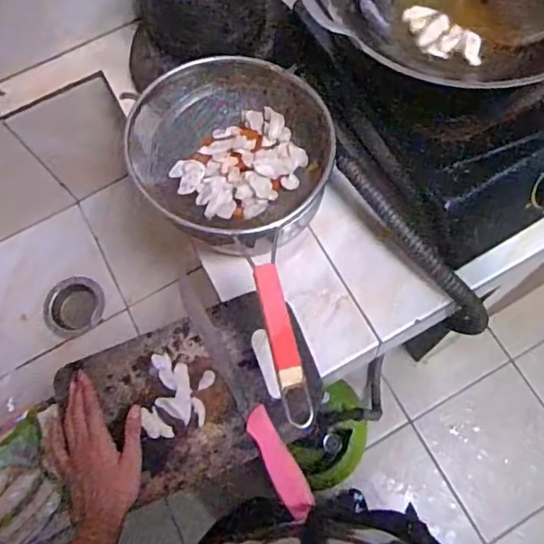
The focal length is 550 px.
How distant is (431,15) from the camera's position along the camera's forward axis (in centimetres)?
58.8

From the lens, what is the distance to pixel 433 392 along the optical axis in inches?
52.05

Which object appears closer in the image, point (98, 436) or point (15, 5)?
point (98, 436)

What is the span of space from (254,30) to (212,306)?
36.3 cm

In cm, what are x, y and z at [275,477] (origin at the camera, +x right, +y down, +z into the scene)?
(0.5, 20.4, 57.0)

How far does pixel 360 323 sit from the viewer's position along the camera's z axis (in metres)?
0.647

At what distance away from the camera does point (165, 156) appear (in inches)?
24.16

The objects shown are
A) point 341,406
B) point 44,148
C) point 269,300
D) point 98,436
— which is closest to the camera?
point 269,300

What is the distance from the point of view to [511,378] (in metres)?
1.299

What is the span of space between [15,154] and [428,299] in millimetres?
652

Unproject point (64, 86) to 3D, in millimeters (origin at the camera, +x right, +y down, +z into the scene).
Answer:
(-301, -271, 786)

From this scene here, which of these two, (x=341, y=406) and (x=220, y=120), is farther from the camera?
(x=341, y=406)

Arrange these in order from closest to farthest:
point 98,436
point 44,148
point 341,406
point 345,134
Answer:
point 98,436
point 345,134
point 44,148
point 341,406

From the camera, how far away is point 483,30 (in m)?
0.591

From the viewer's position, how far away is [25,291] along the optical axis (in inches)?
37.96

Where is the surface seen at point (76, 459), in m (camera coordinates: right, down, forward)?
(-0.196, 0.186, 0.576)

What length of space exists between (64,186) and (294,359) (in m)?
0.644

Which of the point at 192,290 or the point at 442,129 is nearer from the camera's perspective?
the point at 442,129

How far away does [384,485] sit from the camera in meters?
1.288

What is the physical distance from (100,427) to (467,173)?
18.38 inches

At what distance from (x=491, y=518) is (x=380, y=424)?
300 mm

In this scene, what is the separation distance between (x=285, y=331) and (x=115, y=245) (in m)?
0.574

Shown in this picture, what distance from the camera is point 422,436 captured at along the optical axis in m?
1.309
